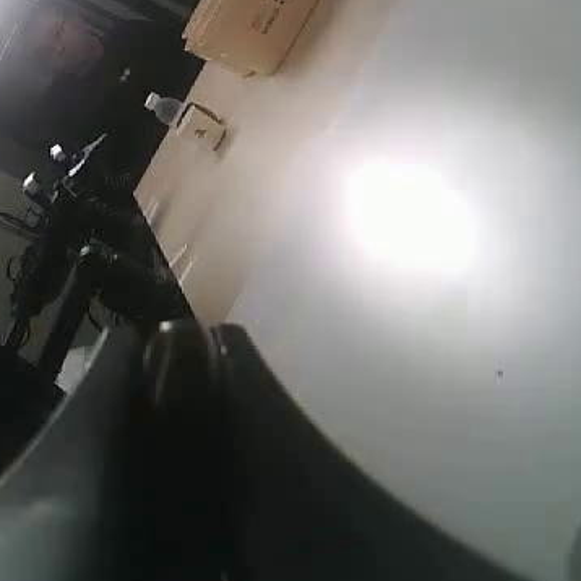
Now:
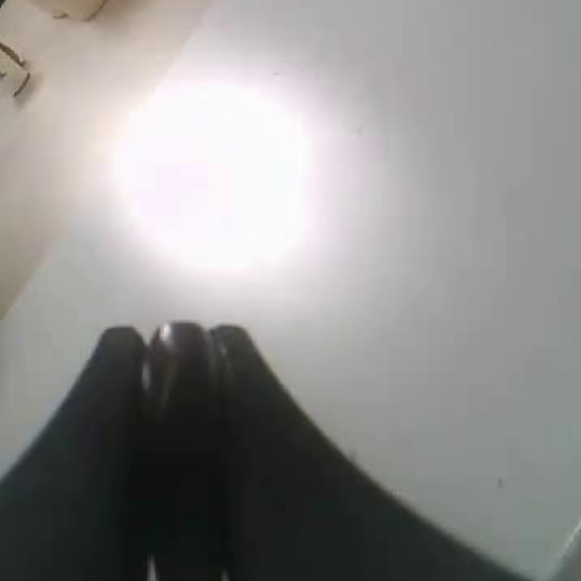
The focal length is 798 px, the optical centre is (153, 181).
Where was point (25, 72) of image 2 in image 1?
[222, 127]
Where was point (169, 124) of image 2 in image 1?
[345, 148]
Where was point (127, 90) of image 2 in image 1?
[309, 127]
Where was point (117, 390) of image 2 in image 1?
on the gripper
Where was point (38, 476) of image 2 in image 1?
on the gripper
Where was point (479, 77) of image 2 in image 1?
out of view
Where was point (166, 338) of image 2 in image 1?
on the gripper
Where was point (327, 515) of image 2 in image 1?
on the gripper
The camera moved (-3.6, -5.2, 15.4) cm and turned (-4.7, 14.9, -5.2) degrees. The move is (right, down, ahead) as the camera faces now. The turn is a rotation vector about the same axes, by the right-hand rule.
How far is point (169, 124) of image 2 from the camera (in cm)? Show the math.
In image 1: (345, 148)
Lens distortion: small
With the camera's turn undone = (345, 148) rotated by (4.7, -14.9, 5.2) degrees = (140, 92)
Disparity in y = 92 - 124 = -32 px
Pixels from centre = 92 - 181 = -89 px
Depth = (focal length * move down - pixels from centre * move ahead) / disparity = (798 * (-5.2) - (-89) * 15.4) / (-32) = (-4149.6 - (-1370.6)) / (-32) = -2779 / (-32) = 86.8 cm
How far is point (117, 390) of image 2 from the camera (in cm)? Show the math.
In image 1: it moves with the camera, so can't triangulate
Depth by eye ~ 9.6 cm
